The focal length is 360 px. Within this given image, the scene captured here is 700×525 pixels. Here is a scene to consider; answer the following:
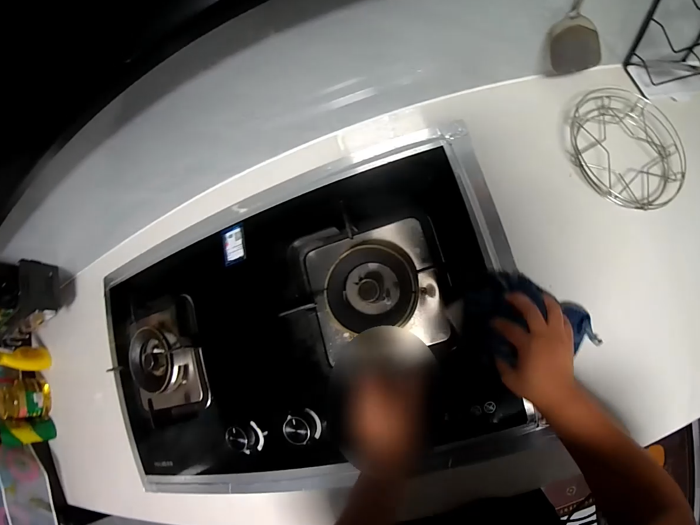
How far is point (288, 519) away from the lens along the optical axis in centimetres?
50.4

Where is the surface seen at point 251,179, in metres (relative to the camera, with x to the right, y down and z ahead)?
(-0.177, -0.148, 0.619)

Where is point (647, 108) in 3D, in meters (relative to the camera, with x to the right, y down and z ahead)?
(0.449, -0.258, 0.384)

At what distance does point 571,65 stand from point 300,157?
18.26 inches

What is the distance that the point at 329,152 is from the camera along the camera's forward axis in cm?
58.4

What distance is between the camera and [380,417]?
0.384 meters

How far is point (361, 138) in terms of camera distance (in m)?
0.565

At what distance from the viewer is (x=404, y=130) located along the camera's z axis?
21.81 inches

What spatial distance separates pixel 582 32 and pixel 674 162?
9.83 inches

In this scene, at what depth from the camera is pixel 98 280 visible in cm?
70.2

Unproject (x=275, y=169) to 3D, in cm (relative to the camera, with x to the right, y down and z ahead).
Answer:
(-13.1, -16.2, 60.8)

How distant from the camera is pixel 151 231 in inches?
26.16

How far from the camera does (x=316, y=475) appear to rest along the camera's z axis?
47.7 centimetres

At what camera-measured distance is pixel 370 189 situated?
52.5 centimetres

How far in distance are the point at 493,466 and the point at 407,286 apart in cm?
28.0

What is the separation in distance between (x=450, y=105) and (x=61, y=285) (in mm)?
977

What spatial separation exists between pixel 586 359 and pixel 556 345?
0.594ft

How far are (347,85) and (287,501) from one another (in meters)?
0.641
